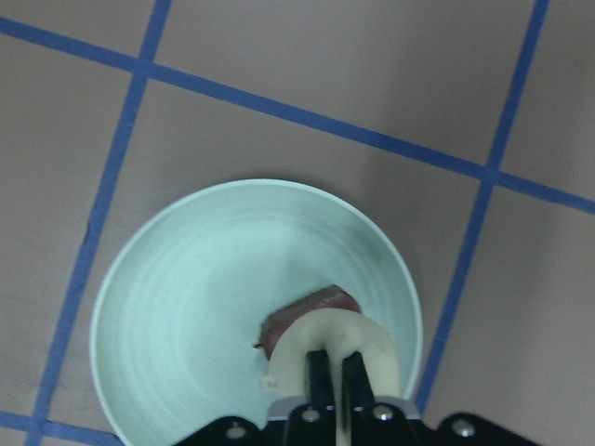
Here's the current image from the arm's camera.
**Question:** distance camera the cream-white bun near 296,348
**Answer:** 17.5 centimeters

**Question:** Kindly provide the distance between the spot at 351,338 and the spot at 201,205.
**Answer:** 13.2 centimeters

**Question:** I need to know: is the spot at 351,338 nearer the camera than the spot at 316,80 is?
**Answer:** Yes

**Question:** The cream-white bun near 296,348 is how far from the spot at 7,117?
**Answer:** 23.5 centimeters

